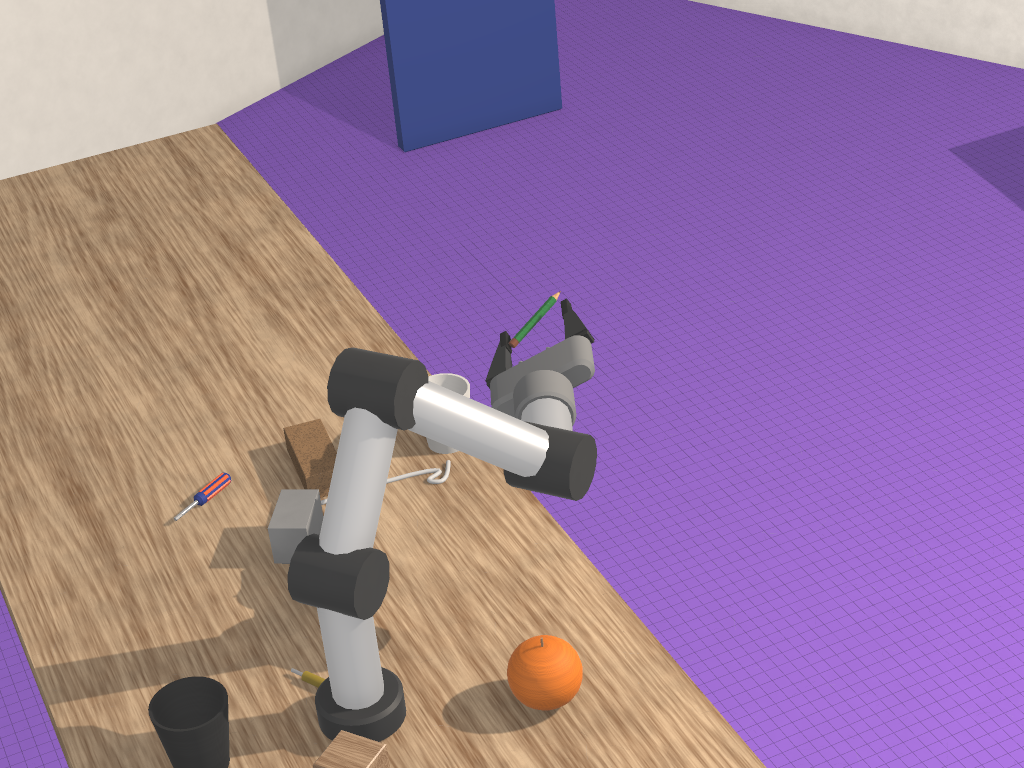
straight-line distance the point at (519, 657) to the cup at (193, 722)	0.3 m
straight-line distance the plug at (309, 677) to the pencil at (534, 320)	0.5 m
straight-line distance the screwdriver at (207, 492) to the point at (56, 67)	2.7 m
straight-line distance the point at (743, 758) to the point at (22, 45)	3.3 m
straight-line distance the point at (185, 694) to the point at (904, 433)	2.1 m
